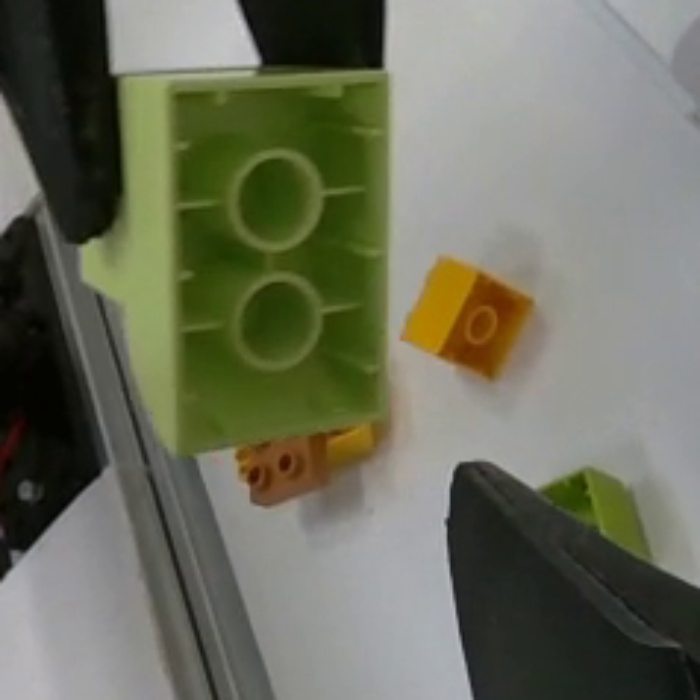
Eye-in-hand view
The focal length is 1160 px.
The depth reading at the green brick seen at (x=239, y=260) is 15cm.
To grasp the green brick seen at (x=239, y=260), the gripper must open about 4cm.
